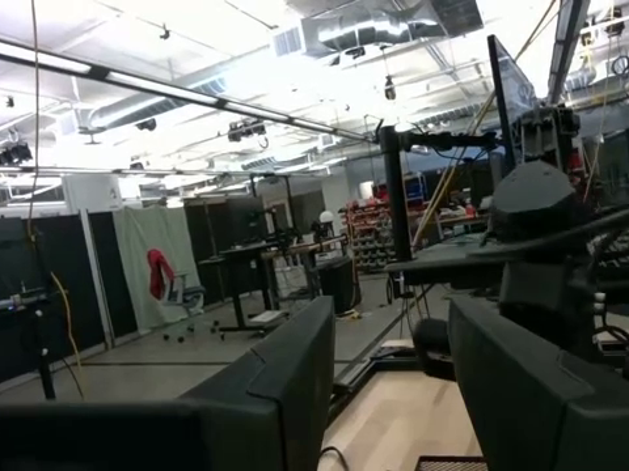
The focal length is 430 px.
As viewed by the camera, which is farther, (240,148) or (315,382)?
(240,148)

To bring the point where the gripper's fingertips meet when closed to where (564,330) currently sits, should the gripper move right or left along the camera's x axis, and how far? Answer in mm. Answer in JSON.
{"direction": "right", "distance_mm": 140}

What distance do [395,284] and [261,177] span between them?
423.6cm

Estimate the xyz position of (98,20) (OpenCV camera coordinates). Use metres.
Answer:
(-1.611, -1.621, 3.340)

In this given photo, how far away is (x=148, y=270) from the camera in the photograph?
475.9cm

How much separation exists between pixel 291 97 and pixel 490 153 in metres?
4.184

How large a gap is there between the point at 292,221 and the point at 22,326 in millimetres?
2710

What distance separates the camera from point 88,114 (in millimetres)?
4687

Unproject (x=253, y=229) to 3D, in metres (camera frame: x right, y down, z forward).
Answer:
(-0.690, -0.067, 4.998)

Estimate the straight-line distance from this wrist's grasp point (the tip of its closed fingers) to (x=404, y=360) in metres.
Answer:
0.754

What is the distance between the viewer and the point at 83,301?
4359mm

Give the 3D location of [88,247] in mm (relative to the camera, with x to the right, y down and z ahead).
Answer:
(-2268, 127, 4485)

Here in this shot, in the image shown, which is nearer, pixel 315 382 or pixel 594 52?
pixel 315 382

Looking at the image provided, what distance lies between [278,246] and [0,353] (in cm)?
243.9

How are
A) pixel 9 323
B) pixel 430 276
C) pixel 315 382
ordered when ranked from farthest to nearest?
pixel 9 323
pixel 430 276
pixel 315 382

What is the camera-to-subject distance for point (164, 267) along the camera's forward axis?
4.787 meters

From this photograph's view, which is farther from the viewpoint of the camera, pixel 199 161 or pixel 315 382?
pixel 199 161

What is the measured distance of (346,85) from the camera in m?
5.027

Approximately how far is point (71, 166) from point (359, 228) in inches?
126.95

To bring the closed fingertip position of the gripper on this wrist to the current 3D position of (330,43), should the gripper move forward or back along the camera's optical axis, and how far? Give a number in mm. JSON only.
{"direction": "forward", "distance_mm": 3556}

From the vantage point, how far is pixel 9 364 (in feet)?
11.654

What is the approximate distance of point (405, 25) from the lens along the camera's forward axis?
3.528 metres

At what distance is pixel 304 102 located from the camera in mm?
5236

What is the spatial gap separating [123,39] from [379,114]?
2829 millimetres

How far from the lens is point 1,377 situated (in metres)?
3.511

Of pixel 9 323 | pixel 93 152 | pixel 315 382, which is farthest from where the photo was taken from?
pixel 93 152

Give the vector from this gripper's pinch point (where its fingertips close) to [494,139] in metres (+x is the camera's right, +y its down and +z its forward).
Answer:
(0.554, -0.327, 1.197)
